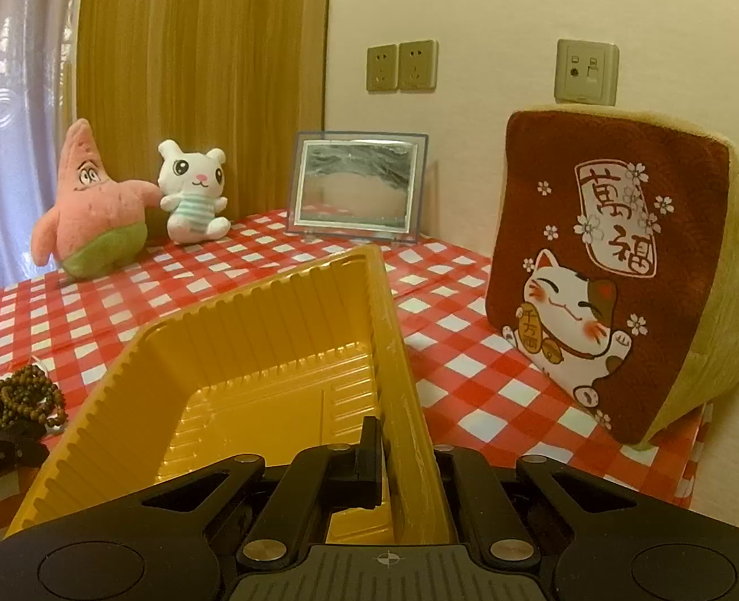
- Depth-wise, which is further back, the spot at (241, 233) or the spot at (515, 431)?
- The spot at (241, 233).
- Depth-wise, which is further back, the spot at (419, 171) or the yellow tray seen at (275, 332)?
- The spot at (419, 171).
- Depth-wise, which is further back, the spot at (524, 241) or the spot at (361, 166)?
- The spot at (361, 166).
- Depth-wise, which is further back, the spot at (396, 33) or the spot at (522, 96)?
- The spot at (396, 33).
- Between the spot at (396, 33) and the yellow tray seen at (275, 332), what's the distance?
- 24.1 inches.
